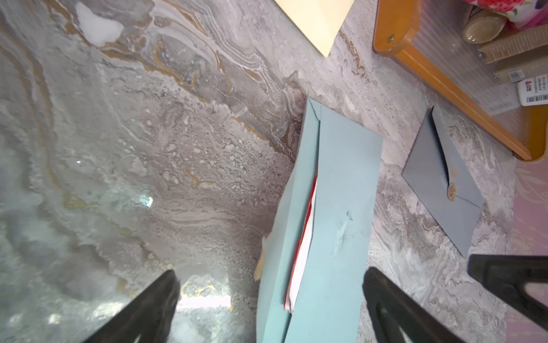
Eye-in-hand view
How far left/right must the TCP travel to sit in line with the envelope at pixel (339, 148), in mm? That's 65 millimeters to the right.
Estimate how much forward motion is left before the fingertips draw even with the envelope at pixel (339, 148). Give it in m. Approx. 0.110 meters.
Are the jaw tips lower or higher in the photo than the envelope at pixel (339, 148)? In the photo, the jaw tips appear lower than the envelope at pixel (339, 148).
